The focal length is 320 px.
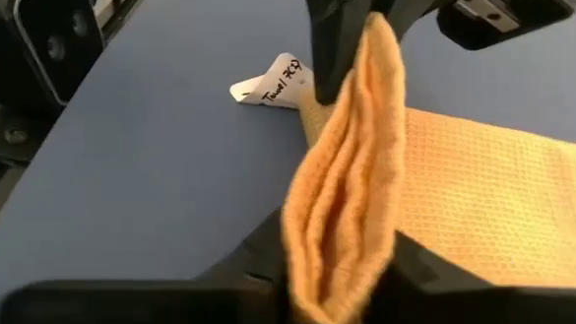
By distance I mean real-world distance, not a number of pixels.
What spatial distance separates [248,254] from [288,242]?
0.048ft

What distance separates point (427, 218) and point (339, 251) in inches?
2.78

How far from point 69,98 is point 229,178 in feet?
0.237

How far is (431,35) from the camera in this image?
0.260m

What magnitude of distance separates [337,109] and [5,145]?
0.411 ft

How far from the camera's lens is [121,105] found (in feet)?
0.462

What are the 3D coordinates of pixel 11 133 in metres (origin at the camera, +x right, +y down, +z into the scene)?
(-0.108, -0.011, 0.124)

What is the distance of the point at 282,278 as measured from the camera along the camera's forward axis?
0.070 metres

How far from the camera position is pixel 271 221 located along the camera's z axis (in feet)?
0.288

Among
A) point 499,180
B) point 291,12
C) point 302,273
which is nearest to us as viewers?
point 302,273

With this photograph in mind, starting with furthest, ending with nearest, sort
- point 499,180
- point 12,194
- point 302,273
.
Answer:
point 499,180, point 12,194, point 302,273

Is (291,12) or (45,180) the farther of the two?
(291,12)

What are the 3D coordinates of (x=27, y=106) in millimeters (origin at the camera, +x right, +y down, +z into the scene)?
(-100, -21, 121)

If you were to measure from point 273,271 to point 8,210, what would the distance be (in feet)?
0.326

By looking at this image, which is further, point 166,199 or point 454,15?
point 454,15

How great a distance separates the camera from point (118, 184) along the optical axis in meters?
0.121

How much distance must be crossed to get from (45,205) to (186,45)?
10.7cm

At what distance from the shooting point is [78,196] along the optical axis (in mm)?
114

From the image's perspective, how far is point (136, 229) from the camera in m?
0.113

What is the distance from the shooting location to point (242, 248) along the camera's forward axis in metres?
0.071

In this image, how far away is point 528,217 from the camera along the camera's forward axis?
15.3cm

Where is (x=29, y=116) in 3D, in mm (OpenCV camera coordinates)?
(-104, -18, 128)

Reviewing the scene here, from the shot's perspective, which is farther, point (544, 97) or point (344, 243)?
point (544, 97)
